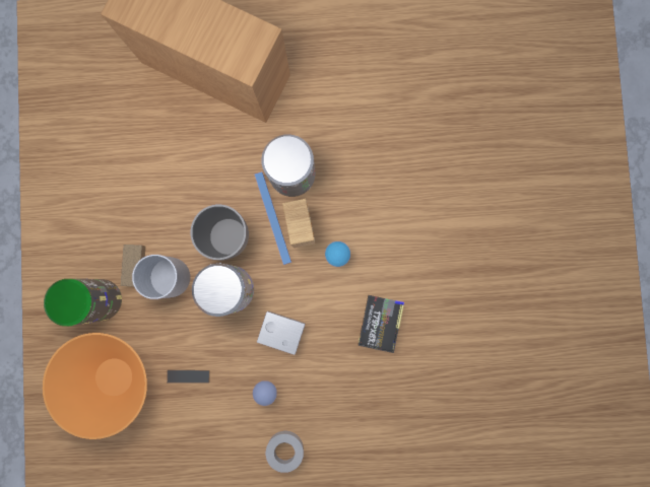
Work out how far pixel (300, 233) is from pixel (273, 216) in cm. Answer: 8.6
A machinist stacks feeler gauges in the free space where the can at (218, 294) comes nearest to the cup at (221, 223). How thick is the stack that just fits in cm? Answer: 0.6
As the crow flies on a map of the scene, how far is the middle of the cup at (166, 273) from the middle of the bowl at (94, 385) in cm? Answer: 17.7
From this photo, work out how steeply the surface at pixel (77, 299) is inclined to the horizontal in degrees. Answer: 0
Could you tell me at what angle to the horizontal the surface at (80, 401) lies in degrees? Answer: 57
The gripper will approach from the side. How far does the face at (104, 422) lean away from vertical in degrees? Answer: 31
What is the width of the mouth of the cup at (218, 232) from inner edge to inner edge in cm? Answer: 7.5
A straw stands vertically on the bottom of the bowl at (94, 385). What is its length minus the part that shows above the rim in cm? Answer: 7.2
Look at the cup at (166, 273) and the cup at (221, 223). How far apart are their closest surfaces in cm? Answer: 4.0
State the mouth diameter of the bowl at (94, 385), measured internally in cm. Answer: 14.5
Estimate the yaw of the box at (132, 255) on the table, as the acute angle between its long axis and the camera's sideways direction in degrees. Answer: 87
